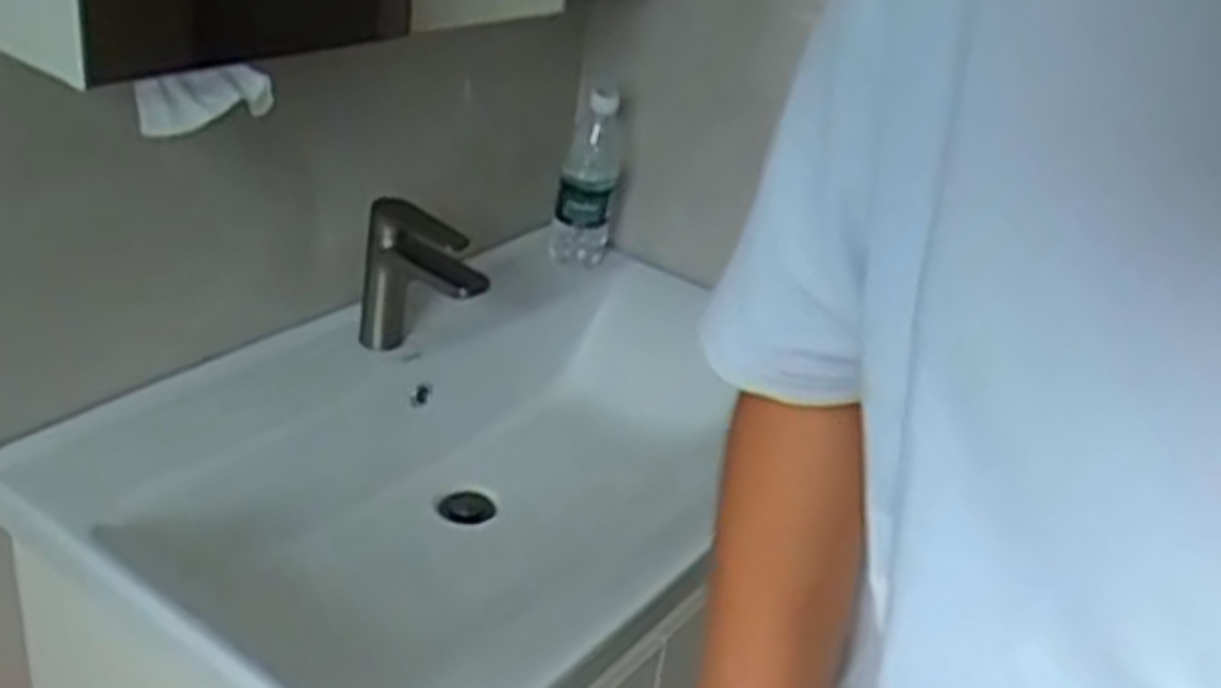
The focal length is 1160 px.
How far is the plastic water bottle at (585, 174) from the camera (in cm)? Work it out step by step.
Endpoints: (608, 82), (572, 263)
Physical span ≈ 21.4 cm
Apparent span = sqrt((608 - 572)^2 + (263 - 82)^2) = 185 px
Distance from the camera = focal length * physical span / apparent span = 1160 * 21.4 / 185 = 134.2 cm
